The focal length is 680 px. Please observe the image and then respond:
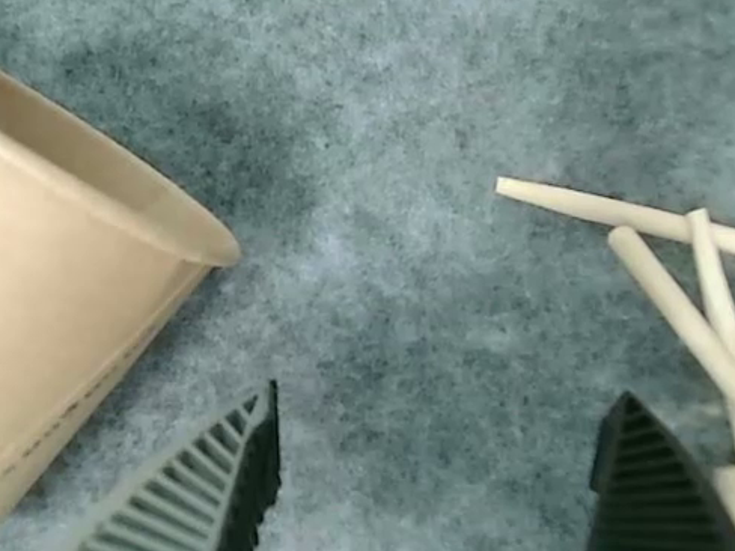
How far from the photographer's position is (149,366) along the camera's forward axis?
15.4 centimetres

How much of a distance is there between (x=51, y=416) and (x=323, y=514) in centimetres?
6.6

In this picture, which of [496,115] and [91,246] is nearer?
[91,246]

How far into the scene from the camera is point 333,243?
158mm

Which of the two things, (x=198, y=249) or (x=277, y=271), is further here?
(x=277, y=271)

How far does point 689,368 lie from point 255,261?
0.098 meters

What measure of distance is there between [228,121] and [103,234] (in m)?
0.083

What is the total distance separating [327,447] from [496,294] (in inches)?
1.99

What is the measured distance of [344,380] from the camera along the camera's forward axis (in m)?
0.152

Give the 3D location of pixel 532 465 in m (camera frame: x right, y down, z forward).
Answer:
(0.035, 0.041, 0.147)

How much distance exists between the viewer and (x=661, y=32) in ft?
0.535

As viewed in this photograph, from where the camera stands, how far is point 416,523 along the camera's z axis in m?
0.146

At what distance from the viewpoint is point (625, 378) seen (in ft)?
0.489

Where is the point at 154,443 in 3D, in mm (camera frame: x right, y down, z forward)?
(-48, 37, 150)

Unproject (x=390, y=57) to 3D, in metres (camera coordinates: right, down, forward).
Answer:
(0.006, -0.052, 0.166)

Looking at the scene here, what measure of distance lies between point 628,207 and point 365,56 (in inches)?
2.76

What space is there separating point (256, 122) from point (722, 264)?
0.357ft

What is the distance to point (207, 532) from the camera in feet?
0.288

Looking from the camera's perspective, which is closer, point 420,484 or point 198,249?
point 198,249

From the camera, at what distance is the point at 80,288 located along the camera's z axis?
0.304ft

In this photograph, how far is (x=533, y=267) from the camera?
154 mm
